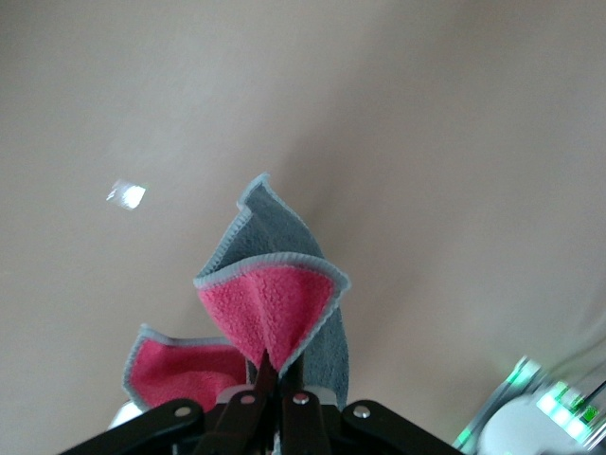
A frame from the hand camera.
Is the separation between the cloth at (284, 284) and the camera under 11 cm? True or false?

false

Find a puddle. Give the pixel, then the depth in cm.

puddle not visible

Give an estimate of the distance between point (474, 240) and point (380, 272).

15.1 cm

distance from camera to point (151, 249)?

44.4 cm

